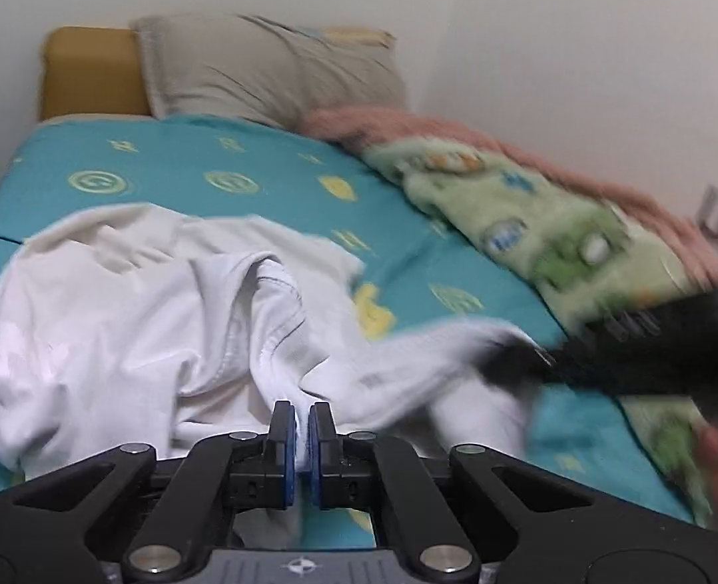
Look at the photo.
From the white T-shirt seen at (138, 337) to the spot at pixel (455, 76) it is one hundred thirty-eight centimetres.
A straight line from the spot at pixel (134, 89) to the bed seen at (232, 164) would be forty centimetres long.
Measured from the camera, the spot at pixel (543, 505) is eight centimetres away.
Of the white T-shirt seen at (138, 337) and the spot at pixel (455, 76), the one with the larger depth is the spot at pixel (455, 76).
